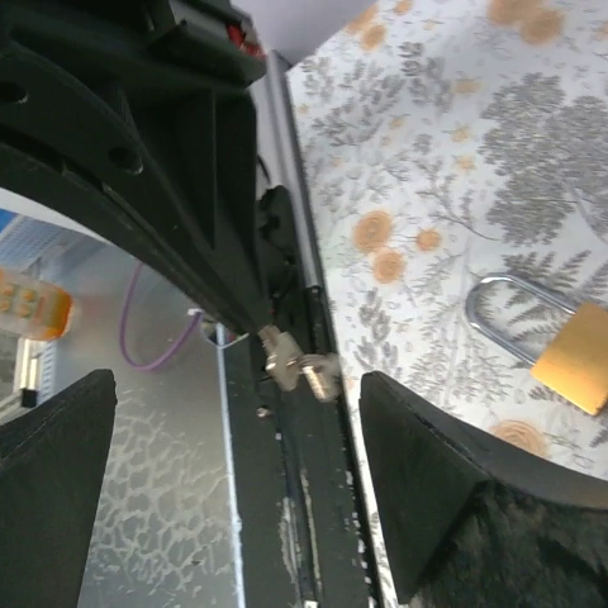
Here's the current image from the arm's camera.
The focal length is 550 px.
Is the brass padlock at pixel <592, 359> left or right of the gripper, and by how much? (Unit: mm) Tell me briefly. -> Looks like 208 millimeters to the right.
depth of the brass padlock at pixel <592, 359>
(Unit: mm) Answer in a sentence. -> The depth is 321 millimeters.
